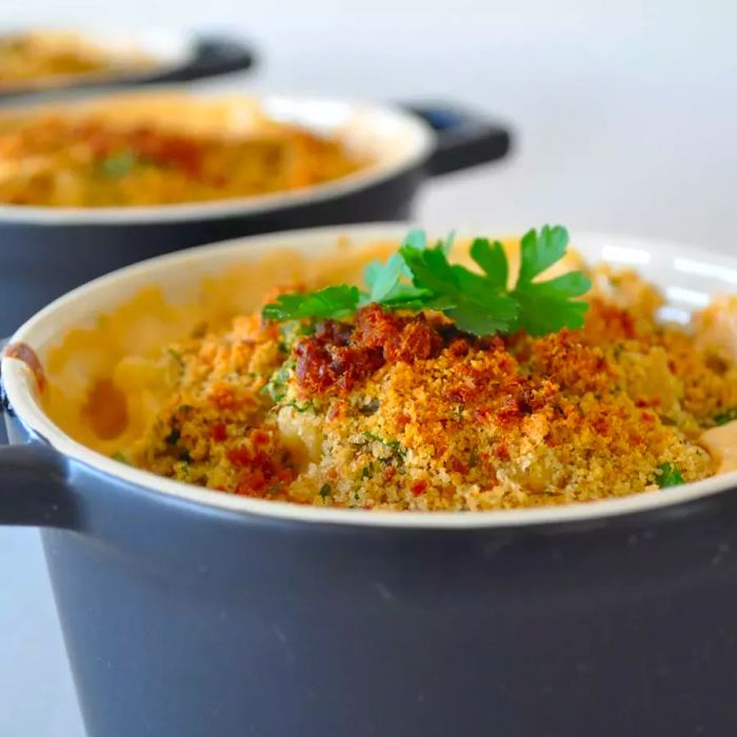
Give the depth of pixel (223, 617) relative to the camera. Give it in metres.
About 0.226 metres.
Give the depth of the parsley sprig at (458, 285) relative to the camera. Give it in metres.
About 0.269 metres.
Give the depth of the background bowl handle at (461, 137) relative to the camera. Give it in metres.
About 0.374 metres.
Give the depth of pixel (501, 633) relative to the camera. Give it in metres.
About 0.221 metres.
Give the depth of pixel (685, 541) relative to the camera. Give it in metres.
About 0.220 metres.
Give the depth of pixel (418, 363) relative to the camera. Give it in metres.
About 0.257 metres.
